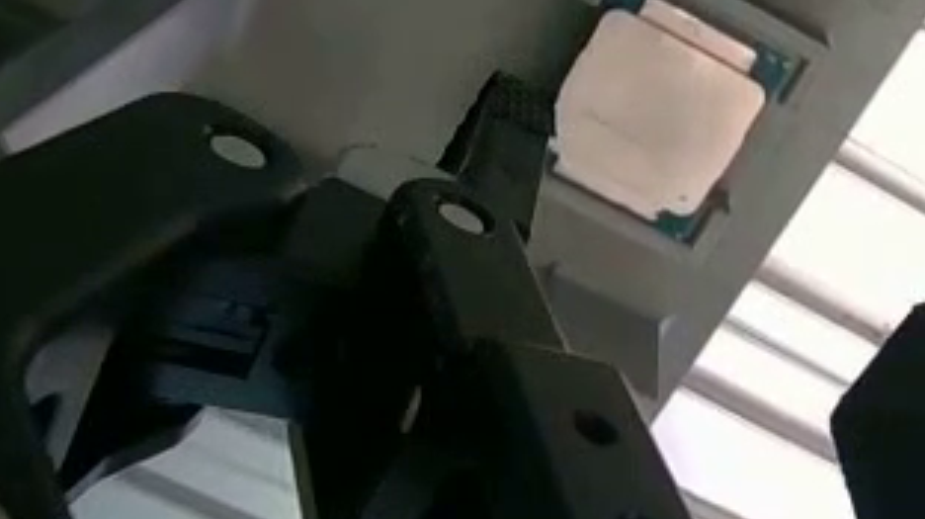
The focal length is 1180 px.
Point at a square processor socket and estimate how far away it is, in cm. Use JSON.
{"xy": [656, 114], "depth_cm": 27.3}
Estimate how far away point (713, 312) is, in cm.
31.7
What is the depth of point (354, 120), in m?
0.29
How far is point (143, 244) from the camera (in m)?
0.09
